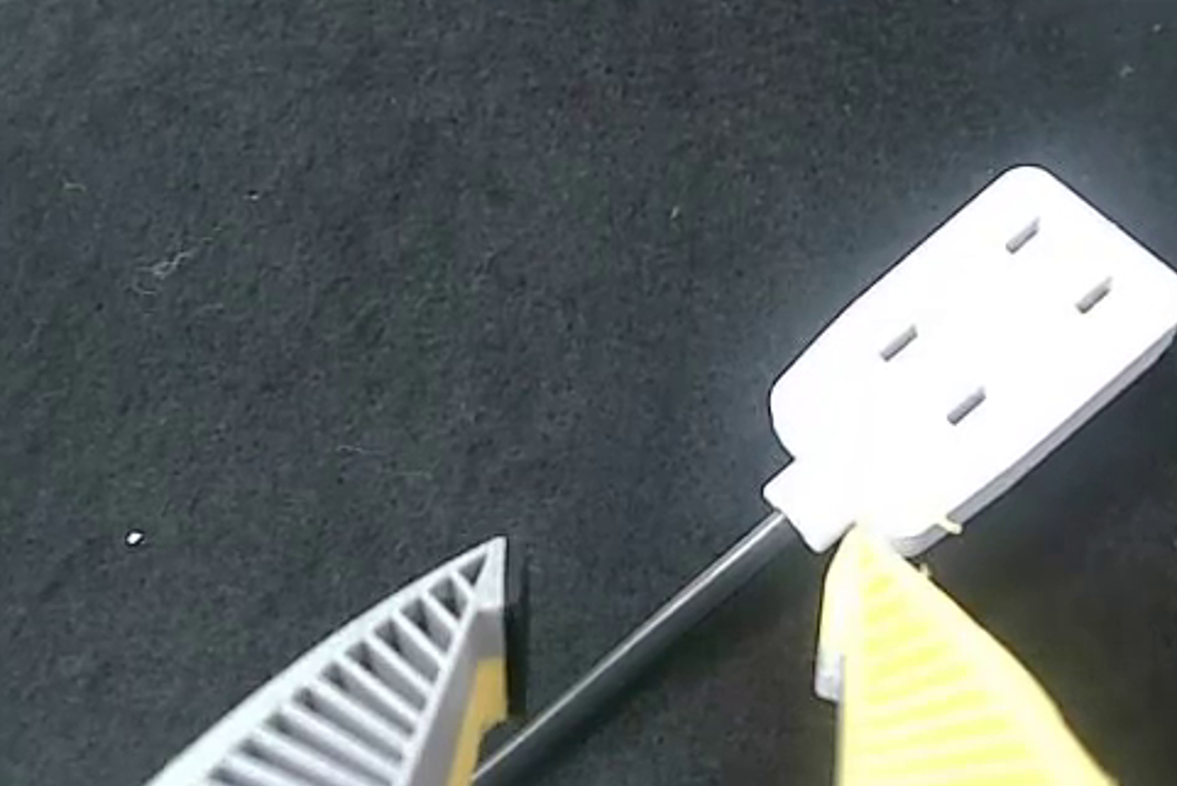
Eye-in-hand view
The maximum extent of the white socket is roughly 2 in.
